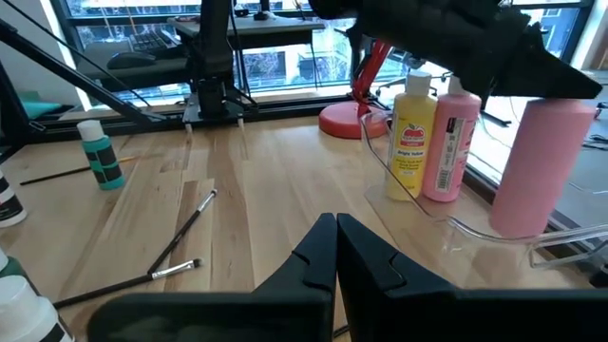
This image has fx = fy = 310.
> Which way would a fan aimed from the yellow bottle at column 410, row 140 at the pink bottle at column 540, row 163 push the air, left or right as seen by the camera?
right
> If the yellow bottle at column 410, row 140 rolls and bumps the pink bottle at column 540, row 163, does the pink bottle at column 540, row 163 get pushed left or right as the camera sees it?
right
